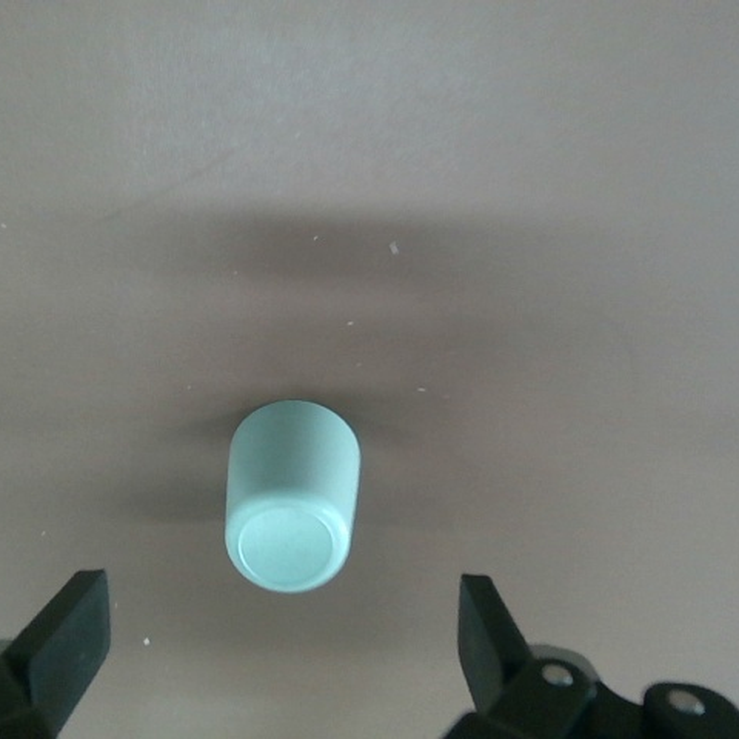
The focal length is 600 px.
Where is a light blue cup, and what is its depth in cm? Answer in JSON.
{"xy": [293, 470], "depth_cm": 28.1}
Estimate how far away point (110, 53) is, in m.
0.271
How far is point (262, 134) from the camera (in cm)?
28.4
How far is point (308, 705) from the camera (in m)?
0.415
